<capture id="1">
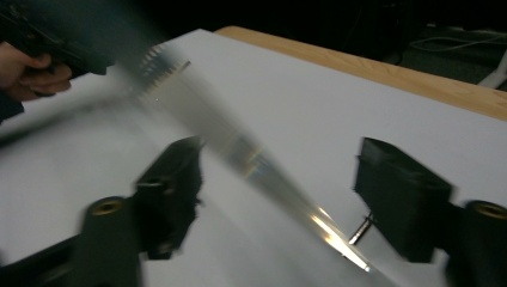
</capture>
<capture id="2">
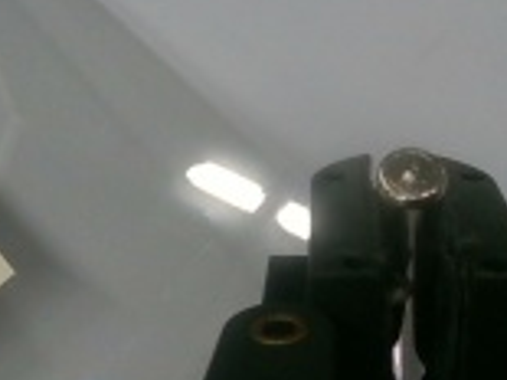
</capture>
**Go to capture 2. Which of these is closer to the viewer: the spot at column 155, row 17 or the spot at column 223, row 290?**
spot at column 223, row 290

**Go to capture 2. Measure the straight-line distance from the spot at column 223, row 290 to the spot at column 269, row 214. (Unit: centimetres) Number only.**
2.2

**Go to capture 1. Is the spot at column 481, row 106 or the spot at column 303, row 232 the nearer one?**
spot at column 303, row 232

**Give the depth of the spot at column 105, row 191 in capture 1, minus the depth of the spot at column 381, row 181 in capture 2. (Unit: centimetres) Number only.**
16.3

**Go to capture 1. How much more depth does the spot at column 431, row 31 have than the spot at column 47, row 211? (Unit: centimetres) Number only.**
150.1

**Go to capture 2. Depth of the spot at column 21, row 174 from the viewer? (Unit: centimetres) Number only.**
19.5

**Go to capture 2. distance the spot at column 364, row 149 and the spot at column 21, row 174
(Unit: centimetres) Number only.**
9.1

